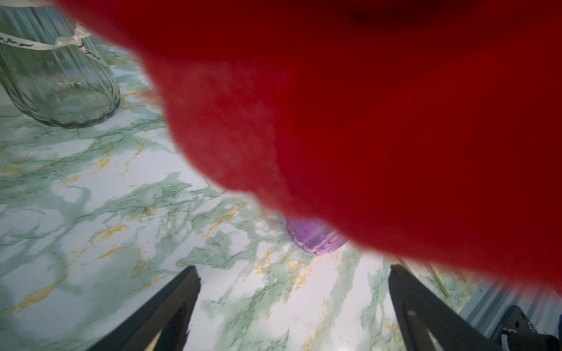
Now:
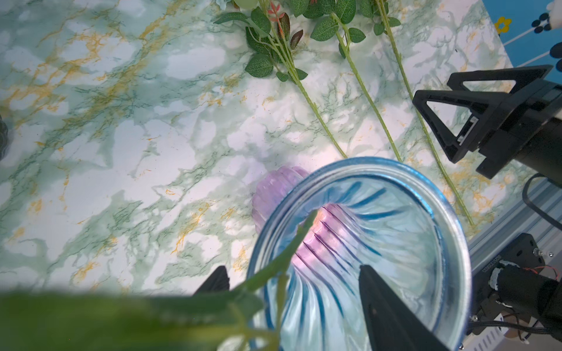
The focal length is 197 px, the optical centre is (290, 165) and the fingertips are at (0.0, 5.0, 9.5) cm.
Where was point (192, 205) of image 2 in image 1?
[231, 200]
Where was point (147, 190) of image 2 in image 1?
[199, 177]
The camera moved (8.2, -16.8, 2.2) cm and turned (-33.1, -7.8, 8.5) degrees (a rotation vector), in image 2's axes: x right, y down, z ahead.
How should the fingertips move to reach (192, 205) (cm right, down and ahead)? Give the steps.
Same point in image 1: (231, 200)
Lens distortion: small
Without the rotation = (231, 200) rotated by (33.1, 7.8, -8.5) degrees = (254, 89)
Parallax in y = 89 - 205 = -116 px
Pixels from centre = 89 - 165 = -76 px
Depth = (focal length · move down - pixels from centre · move ahead) / parallax = (197 · (-16.8) - (-76) · 2.2) / (-116) = (-3309.6 - (-167.2)) / (-116) = -3142.4 / (-116) = 27.1 cm
Right of the camera ≈ -13.6 cm
Down from the camera ≈ 5.3 cm
Offset = (right, down, depth) - fingertips = (-13.6, 5.3, 27.1) - (0.0, 5.0, 9.5) = (-13.6, 0.3, 17.6) cm
Between the fingers? no
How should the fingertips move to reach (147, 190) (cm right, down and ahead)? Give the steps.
Same point in image 1: (199, 177)
Lens distortion: small
Without the rotation = (199, 177) rotated by (33.1, 7.8, -8.5) degrees = (215, 70)
Parallax in y = 70 - 190 = -120 px
Pixels from centre = 70 - 165 = -95 px
Depth = (focal length · move down - pixels from centre · move ahead) / parallax = (197 · (-16.8) - (-95) · 2.2) / (-120) = (-3309.6 - (-209)) / (-120) = -3100.6 / (-120) = 25.8 cm
Right of the camera ≈ -18.9 cm
Down from the camera ≈ 3.1 cm
Offset = (right, down, depth) - fingertips = (-18.9, 3.1, 25.8) - (0.0, 5.0, 9.5) = (-18.9, -1.9, 16.3) cm
Between the fingers? no
